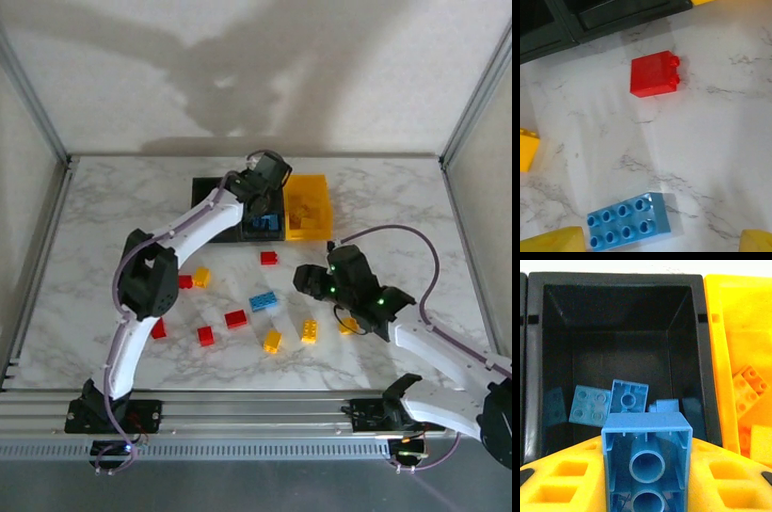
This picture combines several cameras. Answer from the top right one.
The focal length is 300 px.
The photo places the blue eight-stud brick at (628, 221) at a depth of 8.9 in.
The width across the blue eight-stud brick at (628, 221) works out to 1.2 in.
